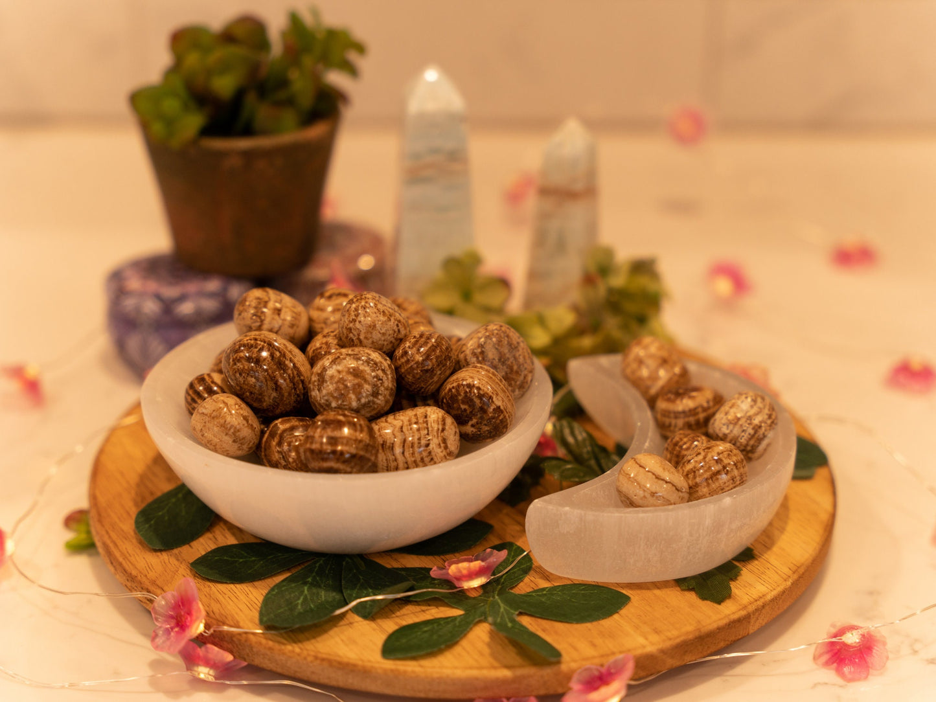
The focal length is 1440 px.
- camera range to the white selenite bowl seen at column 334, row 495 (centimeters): 36.8
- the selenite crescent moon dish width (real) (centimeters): 7.6
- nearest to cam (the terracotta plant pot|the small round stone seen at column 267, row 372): small round stone
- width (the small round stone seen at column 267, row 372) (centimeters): 2.5
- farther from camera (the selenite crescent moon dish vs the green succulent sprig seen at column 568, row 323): green succulent sprig
